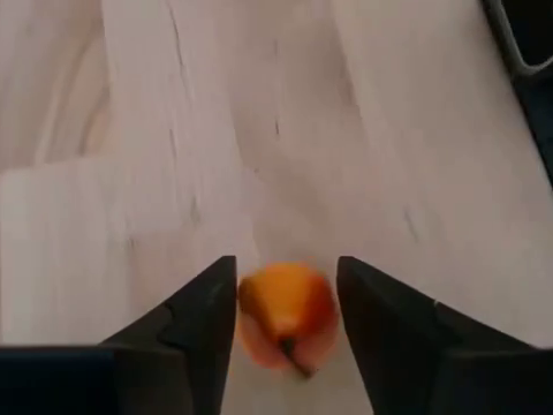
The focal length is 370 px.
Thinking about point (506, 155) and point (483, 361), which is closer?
point (483, 361)

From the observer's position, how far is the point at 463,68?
14.6cm

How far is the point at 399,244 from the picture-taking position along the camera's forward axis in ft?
0.430

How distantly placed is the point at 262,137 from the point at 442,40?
8.1 centimetres

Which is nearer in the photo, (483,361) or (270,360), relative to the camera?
(483,361)

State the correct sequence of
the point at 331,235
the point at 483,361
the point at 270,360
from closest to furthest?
the point at 483,361 < the point at 270,360 < the point at 331,235

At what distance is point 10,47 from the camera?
0.482ft

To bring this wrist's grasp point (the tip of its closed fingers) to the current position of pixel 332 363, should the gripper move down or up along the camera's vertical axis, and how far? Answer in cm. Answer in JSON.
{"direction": "down", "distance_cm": 3.1}

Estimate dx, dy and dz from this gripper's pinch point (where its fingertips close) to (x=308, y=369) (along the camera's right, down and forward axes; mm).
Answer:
(6, 29, 2)

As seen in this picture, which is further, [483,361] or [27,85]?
[27,85]

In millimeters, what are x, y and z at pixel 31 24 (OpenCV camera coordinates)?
(-102, -76, 149)

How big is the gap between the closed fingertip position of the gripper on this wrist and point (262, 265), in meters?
0.021

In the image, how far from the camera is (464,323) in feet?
0.221

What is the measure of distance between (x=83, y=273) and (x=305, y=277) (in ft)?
0.257

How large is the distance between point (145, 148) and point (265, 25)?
2.70 inches

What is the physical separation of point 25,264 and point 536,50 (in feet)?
0.617

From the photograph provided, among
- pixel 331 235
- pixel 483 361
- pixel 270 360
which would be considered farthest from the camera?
pixel 331 235

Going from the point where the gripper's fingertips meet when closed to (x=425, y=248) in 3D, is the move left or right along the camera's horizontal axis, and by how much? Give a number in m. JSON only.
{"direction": "right", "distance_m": 0.047}

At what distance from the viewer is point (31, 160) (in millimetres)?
136

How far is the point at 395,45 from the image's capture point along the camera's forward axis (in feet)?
0.486

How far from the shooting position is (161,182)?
13.5 centimetres

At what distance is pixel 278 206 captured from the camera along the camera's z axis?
0.438ft

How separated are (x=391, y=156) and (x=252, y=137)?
0.051 meters

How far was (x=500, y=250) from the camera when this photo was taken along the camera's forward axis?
13.1 centimetres

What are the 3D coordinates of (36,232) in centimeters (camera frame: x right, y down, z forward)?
(-8.8, 0.9, 13.0)

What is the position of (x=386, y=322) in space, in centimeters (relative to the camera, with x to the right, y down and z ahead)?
(2.2, 2.3, 7.5)

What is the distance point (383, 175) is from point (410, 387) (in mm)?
83
